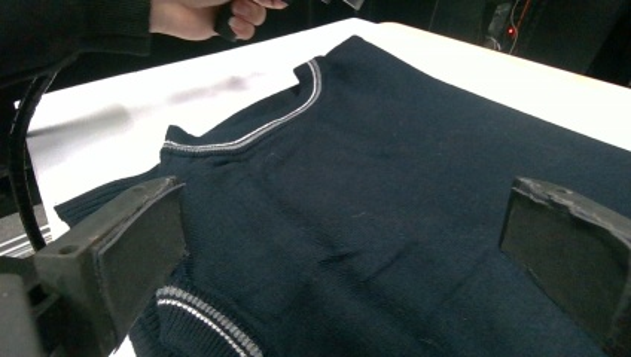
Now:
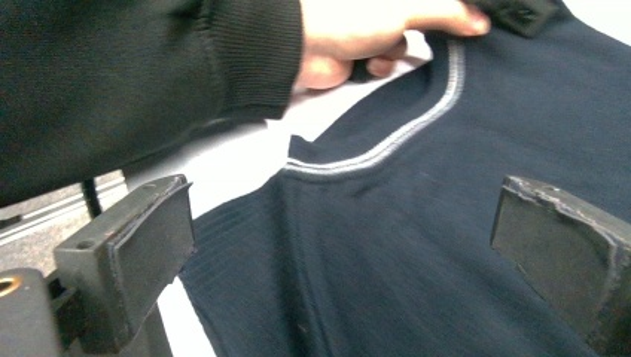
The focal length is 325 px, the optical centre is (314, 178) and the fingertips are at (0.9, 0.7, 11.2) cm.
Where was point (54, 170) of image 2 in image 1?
out of view
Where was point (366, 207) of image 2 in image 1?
[221, 171]
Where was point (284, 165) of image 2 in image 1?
[163, 145]
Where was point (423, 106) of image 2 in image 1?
[285, 110]
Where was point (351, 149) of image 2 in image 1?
[221, 138]
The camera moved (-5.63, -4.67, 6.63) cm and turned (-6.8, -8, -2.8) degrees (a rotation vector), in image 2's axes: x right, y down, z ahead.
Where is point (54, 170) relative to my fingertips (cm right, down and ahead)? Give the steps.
Same point in image 1: out of view, so can't triangulate
Estimated depth ≈ 16.0 cm
Right of the camera ≈ -13.0 cm
Down from the camera ≈ -0.4 cm
Offset = (right, down, depth) - fingertips = (-13.0, -0.4, 16.0) - (0.9, 0.7, 11.2) = (-13.9, -1.1, 4.8) cm
Would closing now pinch that exact spot? no
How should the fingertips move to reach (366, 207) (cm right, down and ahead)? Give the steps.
Same point in image 1: (221, 171)
Lens distortion: small
With the camera's turn undone = (221, 171) rotated by (6.8, 8, 2.8) degrees = (269, 129)
Parallax in x = 269 - 366 = -97 px
Pixels from centre = 269 - 314 = -45 px
Depth = (focal length · move right - pixels from centre · move ahead) / parallax = (325 · (-5.63) - (-45) · 6.63) / (-97) = (-1829.75 - (-298.35)) / (-97) = -1531.4 / (-97) = 15.8 cm
Right of the camera = (x - centre x) · depth / focal length = (366 - 314) · 15.8 / 325 = 2.5 cm
Down from the camera = (y - centre y) · depth / focal length = (207 - 178) · 15.8 / 325 = 1.4 cm
Offset = (right, down, depth) - fingertips = (2.5, 1.4, 15.8) - (0.9, 0.7, 11.2) = (1.6, 0.7, 4.6) cm
Would closing now pinch that exact spot? no
